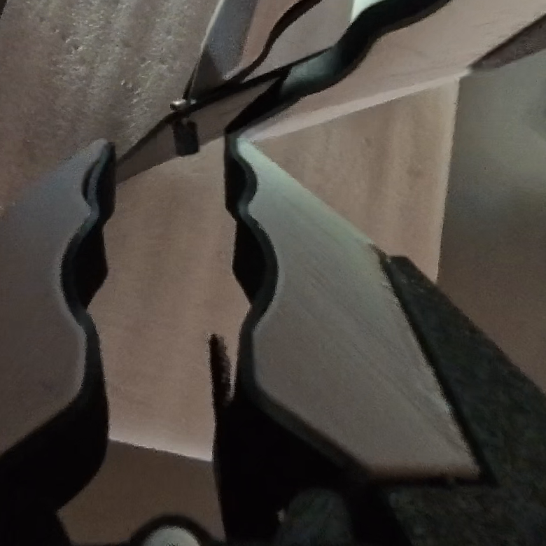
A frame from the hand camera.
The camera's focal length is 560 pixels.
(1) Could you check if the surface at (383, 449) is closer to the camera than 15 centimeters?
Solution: yes
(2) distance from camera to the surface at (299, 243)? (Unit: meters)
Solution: It's roughly 0.100 meters from the lens.
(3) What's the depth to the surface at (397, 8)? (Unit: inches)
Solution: It's roughly 5.4 inches from the lens.
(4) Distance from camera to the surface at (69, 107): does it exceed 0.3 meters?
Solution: no
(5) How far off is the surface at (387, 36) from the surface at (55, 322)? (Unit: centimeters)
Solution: Just about 10.3 centimeters.
